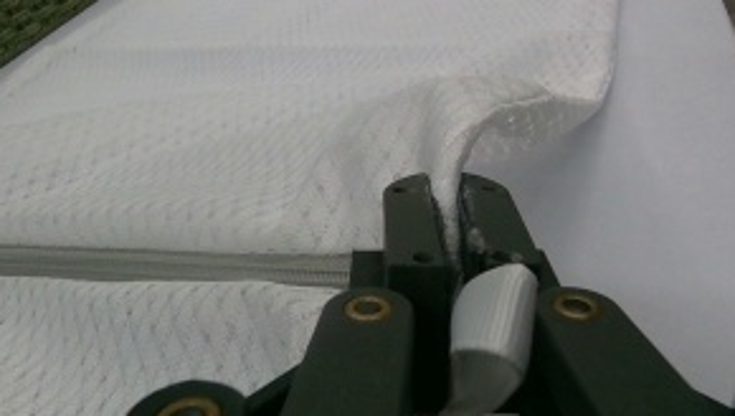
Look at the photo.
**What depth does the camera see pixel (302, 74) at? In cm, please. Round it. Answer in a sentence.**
In camera coordinates, pixel (302, 74) has a depth of 31 centimetres.

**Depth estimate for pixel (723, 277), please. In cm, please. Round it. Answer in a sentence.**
The distance from the camera to pixel (723, 277) comes out to 16 centimetres.

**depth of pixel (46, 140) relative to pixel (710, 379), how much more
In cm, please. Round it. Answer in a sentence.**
The extra depth of pixel (46, 140) over pixel (710, 379) is 15 centimetres.

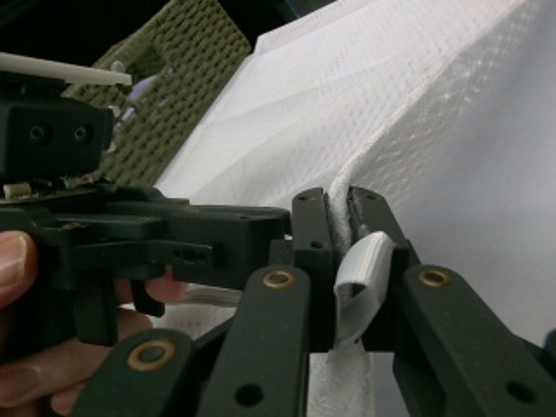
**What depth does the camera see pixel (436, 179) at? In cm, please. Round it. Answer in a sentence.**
In camera coordinates, pixel (436, 179) has a depth of 18 centimetres.

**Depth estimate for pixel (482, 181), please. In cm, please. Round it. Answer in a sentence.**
The distance from the camera to pixel (482, 181) comes out to 16 centimetres.

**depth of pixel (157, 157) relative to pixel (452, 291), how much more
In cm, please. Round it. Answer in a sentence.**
The extra depth of pixel (157, 157) over pixel (452, 291) is 39 centimetres.

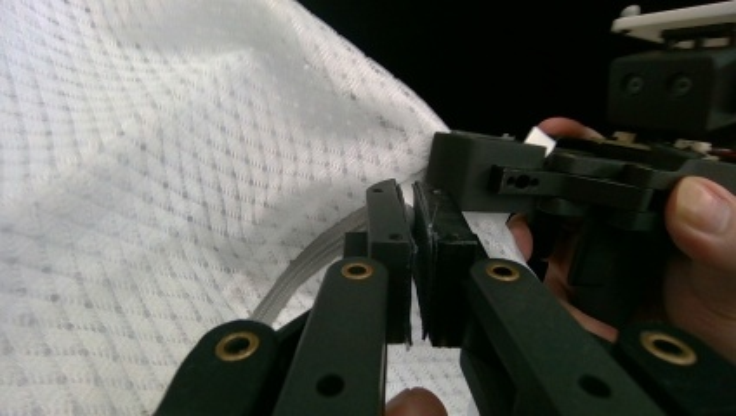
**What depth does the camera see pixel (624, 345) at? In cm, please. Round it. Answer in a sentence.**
In camera coordinates, pixel (624, 345) has a depth of 6 centimetres.

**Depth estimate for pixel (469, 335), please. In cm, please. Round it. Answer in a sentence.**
The distance from the camera to pixel (469, 335) comes out to 8 centimetres.

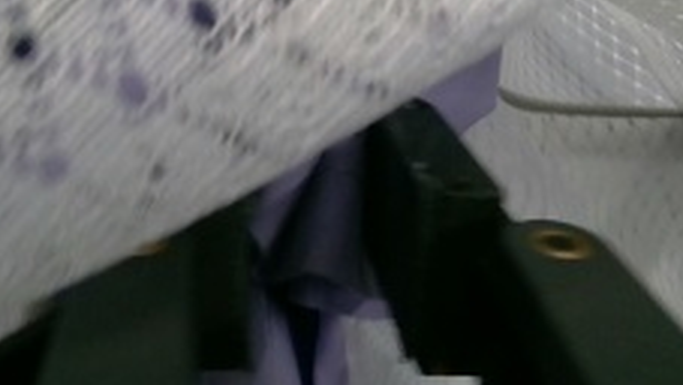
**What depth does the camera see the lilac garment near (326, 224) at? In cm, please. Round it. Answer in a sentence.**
In camera coordinates, the lilac garment near (326, 224) has a depth of 9 centimetres.

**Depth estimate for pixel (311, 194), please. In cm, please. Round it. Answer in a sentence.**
The distance from the camera to pixel (311, 194) comes out to 10 centimetres.

